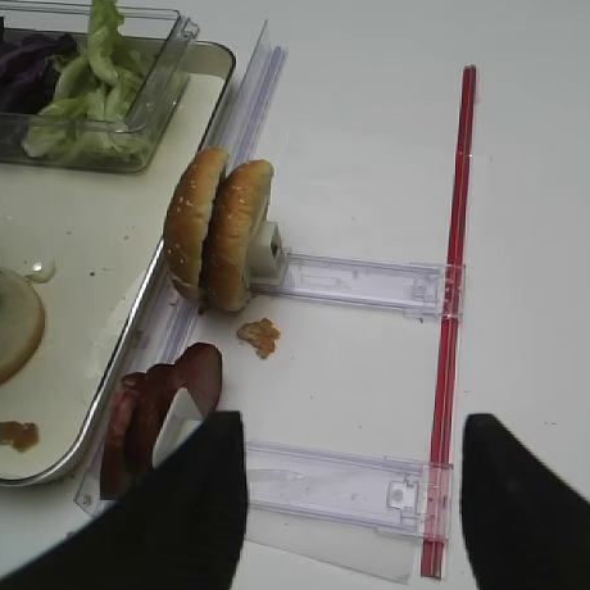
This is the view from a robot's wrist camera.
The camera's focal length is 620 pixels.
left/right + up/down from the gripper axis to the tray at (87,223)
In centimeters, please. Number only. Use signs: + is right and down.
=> [-17.6, 4.0]
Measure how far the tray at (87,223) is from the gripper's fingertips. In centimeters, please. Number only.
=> 35.7
